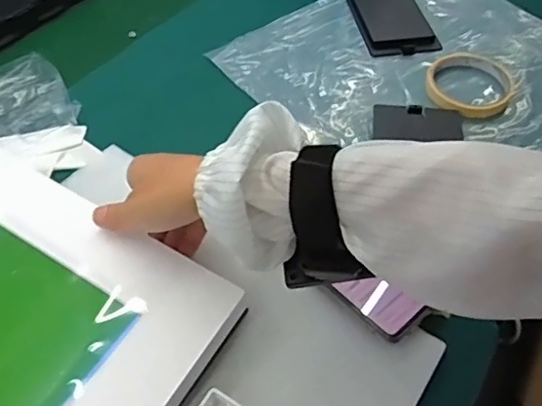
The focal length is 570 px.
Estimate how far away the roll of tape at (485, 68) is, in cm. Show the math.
Opposite edges: (425, 85), (516, 85)
True size ≈ 9.4 cm
Size in pixels = 516 − 425 = 91 px
Distance = focal length × true size / size in pixels = 570 × 9.4 / 91 = 58.9 cm
